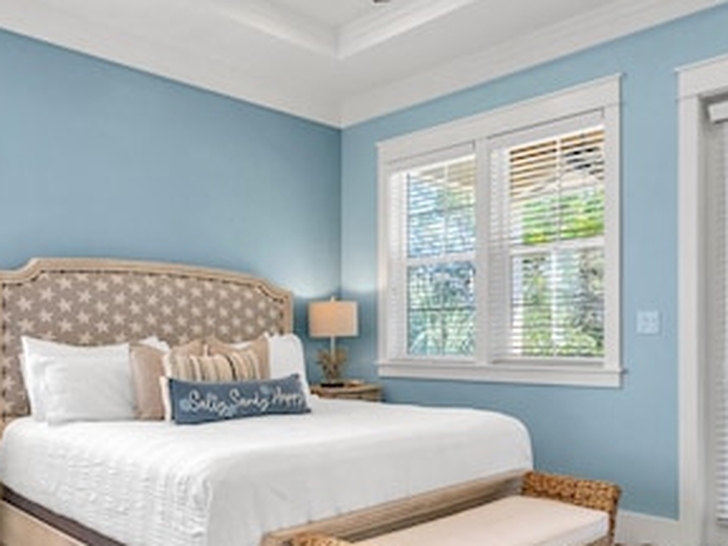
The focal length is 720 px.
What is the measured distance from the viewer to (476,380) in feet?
14.8

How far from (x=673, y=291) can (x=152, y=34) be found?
10.5 ft

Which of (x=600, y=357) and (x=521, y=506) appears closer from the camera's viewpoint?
(x=521, y=506)

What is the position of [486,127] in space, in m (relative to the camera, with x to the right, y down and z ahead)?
(0.75, -0.86, 4.57)

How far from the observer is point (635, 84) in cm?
390

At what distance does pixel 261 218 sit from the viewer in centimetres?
498

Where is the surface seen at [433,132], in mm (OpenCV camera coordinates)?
(458, -885, 4875)

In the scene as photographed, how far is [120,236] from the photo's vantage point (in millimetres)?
4251

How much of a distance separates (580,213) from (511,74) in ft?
3.19

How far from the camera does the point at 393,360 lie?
5060 mm

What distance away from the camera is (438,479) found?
106 inches

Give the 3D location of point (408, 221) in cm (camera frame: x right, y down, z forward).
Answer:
(31, -33, 513)

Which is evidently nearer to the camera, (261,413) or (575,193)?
(261,413)

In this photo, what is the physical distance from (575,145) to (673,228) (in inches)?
31.9

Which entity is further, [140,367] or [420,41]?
[420,41]

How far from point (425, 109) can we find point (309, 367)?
6.45 ft

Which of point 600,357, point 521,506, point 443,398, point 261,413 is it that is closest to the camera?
point 521,506

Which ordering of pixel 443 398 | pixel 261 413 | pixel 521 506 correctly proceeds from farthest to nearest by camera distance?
pixel 443 398 > pixel 261 413 > pixel 521 506

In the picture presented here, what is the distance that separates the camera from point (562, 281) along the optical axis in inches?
164

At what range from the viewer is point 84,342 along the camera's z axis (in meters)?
3.91

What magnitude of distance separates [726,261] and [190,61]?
10.8 feet

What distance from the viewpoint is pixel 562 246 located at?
4192 mm

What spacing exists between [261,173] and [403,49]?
4.04 ft
